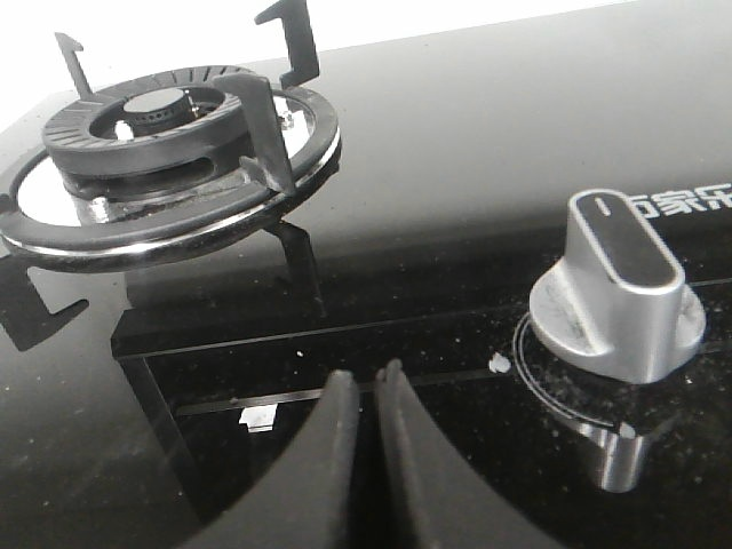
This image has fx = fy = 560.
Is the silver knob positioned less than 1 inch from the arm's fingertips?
no
